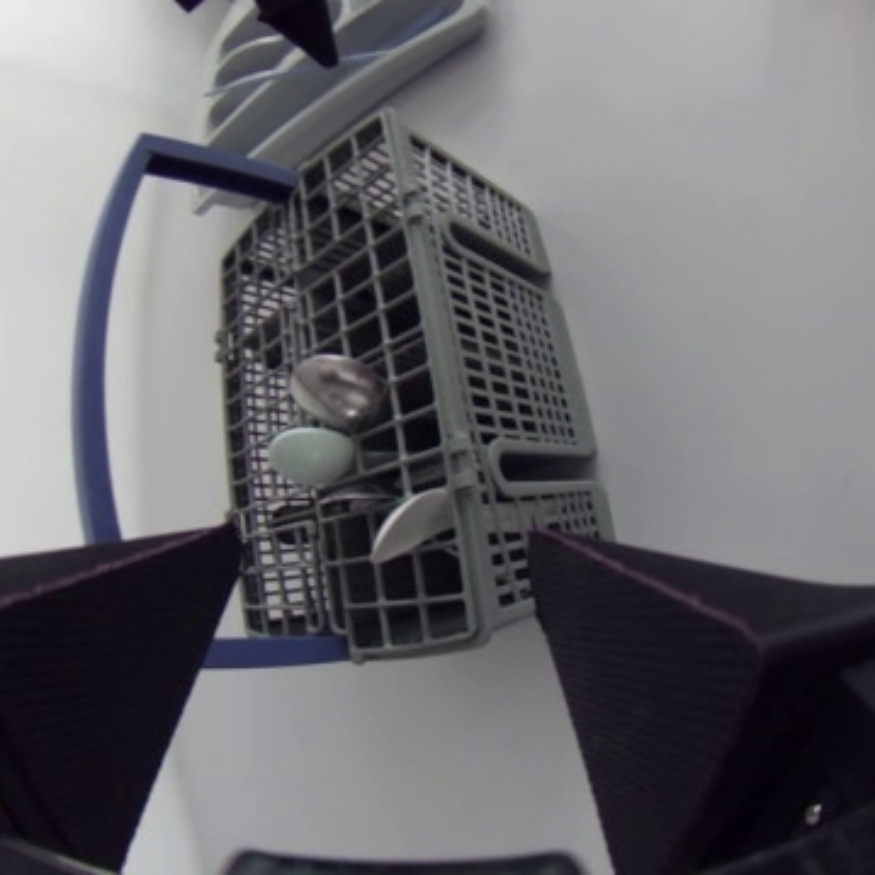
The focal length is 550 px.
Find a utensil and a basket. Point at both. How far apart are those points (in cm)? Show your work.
Utensil: pixel (336, 385), depth ≈ 19.4 cm
Basket: pixel (385, 271), depth ≈ 20.8 cm
Gap across the image ≈ 4.7 cm
Depth gap = 20.8 - 19.4 = 1.4 cm
Straight-line distance = √(gap across the image² + depth gap²) = √(4.7² + 1.4²) = 4.9 cm
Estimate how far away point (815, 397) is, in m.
0.189
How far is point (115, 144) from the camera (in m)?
0.777
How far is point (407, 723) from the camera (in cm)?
32.4
